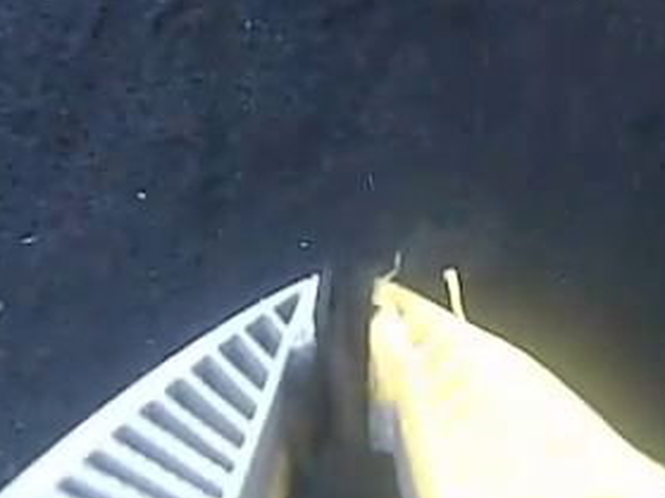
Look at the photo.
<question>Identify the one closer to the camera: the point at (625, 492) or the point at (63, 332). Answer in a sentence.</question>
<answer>The point at (625, 492) is in front.</answer>
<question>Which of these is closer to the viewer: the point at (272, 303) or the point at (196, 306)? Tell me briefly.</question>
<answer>The point at (272, 303).</answer>
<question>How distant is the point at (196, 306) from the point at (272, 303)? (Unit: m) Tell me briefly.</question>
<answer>approx 0.029 m</answer>
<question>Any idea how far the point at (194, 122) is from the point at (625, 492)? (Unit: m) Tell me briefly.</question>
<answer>About 0.092 m apart.</answer>
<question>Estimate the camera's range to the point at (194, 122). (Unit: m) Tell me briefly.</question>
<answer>Maybe 0.164 m.</answer>
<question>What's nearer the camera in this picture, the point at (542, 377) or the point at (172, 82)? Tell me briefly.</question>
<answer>Going with the point at (542, 377).</answer>
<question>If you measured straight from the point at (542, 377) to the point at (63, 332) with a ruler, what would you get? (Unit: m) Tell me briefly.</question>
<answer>~0.073 m</answer>
